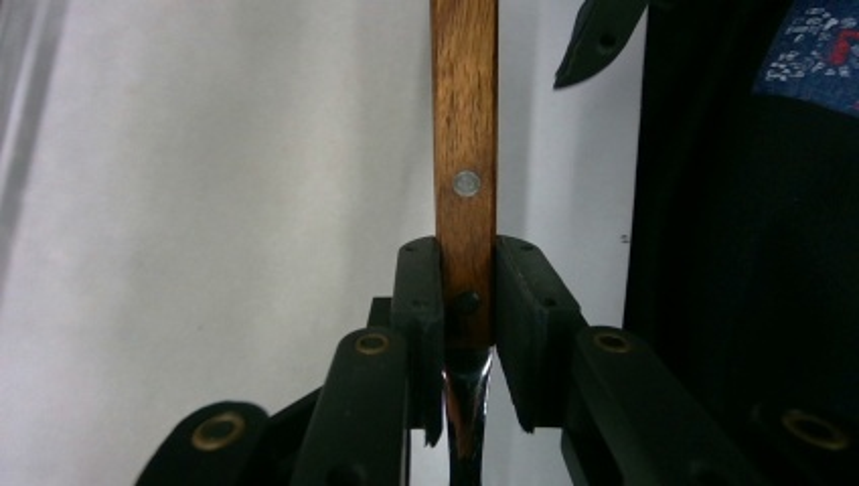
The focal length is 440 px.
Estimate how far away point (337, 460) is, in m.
0.048
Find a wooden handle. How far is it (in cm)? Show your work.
Position in the image: (462, 23)
Edge pixels: (436, 174), (495, 174)
Span in the image = 495 − 436 = 59 px
Real span ≈ 1.1 cm
Depth = focal length × real span ÷ span in the image = 440 × 1.1 ÷ 59 = 8.2 cm
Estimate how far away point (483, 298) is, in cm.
8.9
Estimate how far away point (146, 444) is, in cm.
14.7
